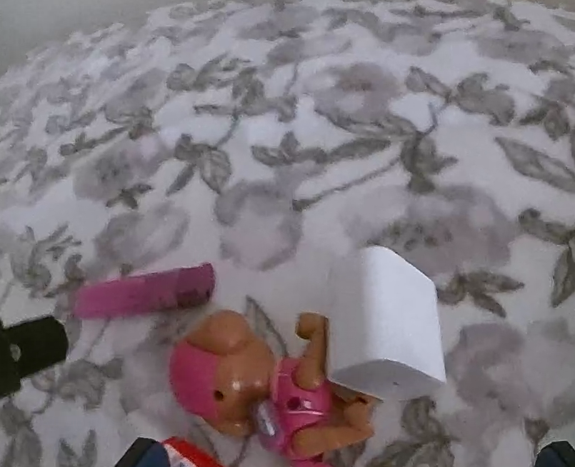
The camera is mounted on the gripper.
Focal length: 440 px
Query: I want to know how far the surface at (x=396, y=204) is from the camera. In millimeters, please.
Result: Roughly 207 mm from the viewpoint.
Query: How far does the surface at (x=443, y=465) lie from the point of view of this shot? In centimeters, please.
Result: It's 13.2 cm away.
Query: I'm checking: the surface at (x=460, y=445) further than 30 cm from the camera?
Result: No
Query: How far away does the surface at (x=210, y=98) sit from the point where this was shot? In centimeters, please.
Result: 31.5 cm from the camera.
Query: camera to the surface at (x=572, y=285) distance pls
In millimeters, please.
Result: The surface at (x=572, y=285) sits about 157 mm away.
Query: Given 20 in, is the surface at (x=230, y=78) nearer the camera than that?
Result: Yes
